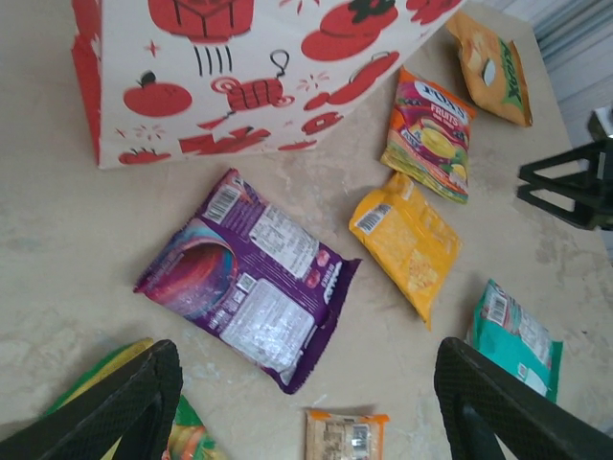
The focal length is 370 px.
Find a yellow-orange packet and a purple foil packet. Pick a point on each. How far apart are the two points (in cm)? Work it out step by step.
Yellow-orange packet: at (395, 222), depth ≈ 38.9 cm
Purple foil packet: at (241, 272), depth ≈ 29.6 cm
Difference in the image plane ≈ 15.0 cm
Depth difference = 38.9 - 29.6 = 9.3 cm
Distance = sqrt(difference in the image plane^2 + depth difference^2) = sqrt(15.0^2 + 9.3^2) = 17.6 cm
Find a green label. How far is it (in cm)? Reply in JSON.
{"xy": [513, 91], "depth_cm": 58.4}
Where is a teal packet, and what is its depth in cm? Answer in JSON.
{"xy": [505, 333], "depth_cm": 41.0}
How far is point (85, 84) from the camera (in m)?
0.291
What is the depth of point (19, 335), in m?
0.247
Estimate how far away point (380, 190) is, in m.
0.413
